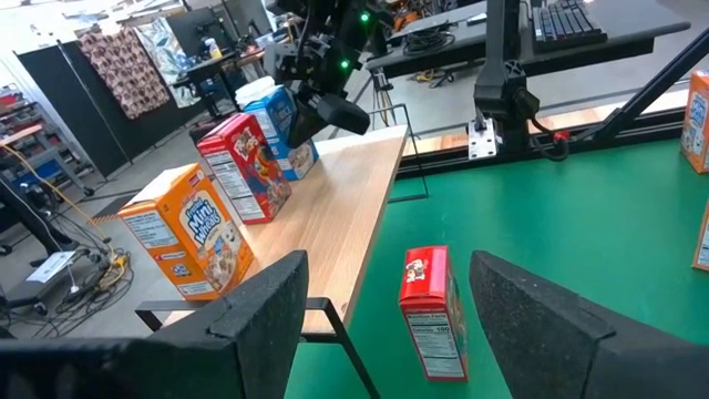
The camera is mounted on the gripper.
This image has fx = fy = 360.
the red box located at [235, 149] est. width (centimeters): 7.5
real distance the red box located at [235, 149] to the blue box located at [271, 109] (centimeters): 10.4
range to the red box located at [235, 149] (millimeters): 413
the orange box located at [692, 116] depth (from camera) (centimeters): 49.4
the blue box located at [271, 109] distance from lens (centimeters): 49.0
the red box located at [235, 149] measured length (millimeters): 126
